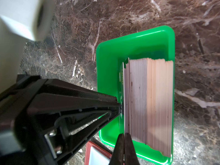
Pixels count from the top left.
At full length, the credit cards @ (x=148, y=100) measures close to 8.3 cm.
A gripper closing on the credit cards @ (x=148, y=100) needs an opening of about 4.8 cm.
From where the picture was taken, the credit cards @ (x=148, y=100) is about 9.3 cm away.
